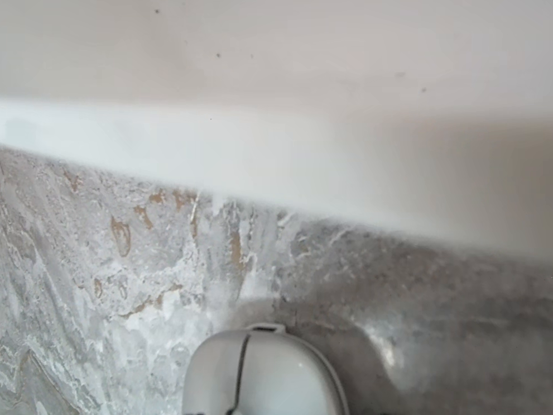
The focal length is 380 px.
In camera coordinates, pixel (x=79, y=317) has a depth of 7.5 inches.
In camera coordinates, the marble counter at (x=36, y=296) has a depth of 8.7 inches.
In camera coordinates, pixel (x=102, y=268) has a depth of 6.8 inches.
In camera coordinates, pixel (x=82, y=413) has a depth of 7.9 inches.
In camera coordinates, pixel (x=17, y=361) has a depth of 9.9 inches.
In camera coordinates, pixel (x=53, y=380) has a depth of 8.6 inches.
